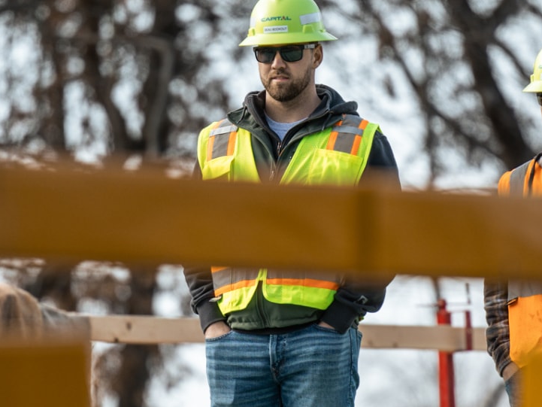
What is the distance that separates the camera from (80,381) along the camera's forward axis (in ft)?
16.4

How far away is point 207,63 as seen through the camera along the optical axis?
35.4 meters

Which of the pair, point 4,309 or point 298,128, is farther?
point 4,309

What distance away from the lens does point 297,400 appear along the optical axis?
33.3 feet

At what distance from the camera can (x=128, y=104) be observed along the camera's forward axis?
35.7 m

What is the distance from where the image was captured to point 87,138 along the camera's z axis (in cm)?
3481

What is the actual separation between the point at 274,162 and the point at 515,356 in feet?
3.73

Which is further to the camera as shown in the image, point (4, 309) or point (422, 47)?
point (422, 47)

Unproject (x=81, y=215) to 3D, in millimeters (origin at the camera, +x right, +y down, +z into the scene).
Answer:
(-302, 19, 4715)

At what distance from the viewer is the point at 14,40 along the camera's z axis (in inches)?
1319

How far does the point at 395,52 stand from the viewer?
3362 centimetres

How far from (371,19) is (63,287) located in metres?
4.98

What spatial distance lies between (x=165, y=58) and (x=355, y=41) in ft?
7.74

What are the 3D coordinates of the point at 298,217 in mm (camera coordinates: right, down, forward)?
(45, 24, 4934)

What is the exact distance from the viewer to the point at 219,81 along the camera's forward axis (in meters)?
35.4

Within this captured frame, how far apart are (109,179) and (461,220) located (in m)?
0.71

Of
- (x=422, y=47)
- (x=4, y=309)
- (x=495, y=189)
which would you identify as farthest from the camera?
(x=422, y=47)

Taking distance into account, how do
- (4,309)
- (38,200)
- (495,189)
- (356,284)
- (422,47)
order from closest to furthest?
(38,200)
(495,189)
(356,284)
(4,309)
(422,47)

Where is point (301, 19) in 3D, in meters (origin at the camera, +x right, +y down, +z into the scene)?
(0.11, -0.69, 11.01)

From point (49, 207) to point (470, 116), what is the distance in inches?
1198

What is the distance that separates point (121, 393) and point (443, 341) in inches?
724

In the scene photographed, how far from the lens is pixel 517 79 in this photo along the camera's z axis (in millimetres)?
34438
